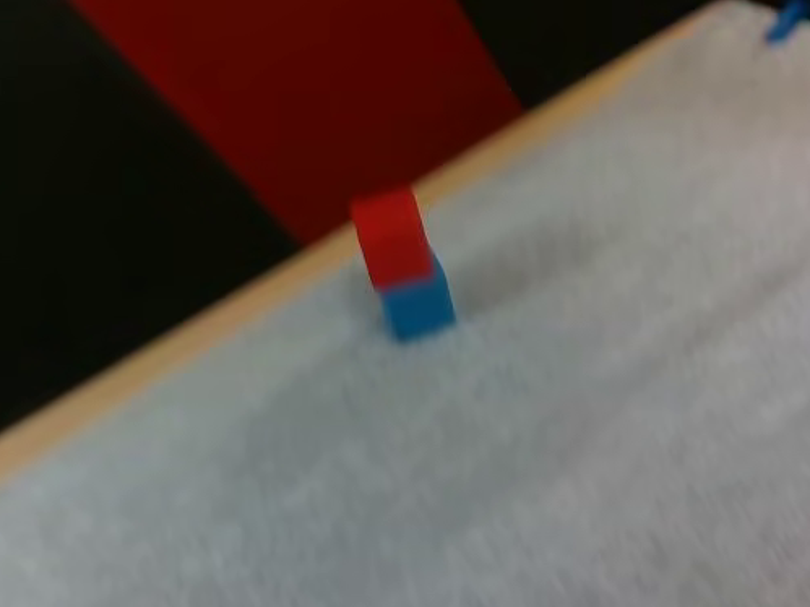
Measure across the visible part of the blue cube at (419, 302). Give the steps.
Real size ~ 4.1 cm
Opposite edges: (386, 319), (447, 289)
Size in the image = sqrt((447 - 386)**2 + (319 - 289)**2) = 68 px
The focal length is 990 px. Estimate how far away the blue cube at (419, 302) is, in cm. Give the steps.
Distance = focal length * real size / size in the image = 990 * 4.1 / 68 = 59.7 cm
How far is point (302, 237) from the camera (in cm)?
105.9
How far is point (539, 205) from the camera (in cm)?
67.2
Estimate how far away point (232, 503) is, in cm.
55.2
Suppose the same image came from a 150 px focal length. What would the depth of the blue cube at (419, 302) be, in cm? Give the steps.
Distance = focal length * real size / size in the image = 150 * 4.1 / 68 = 9.0 cm
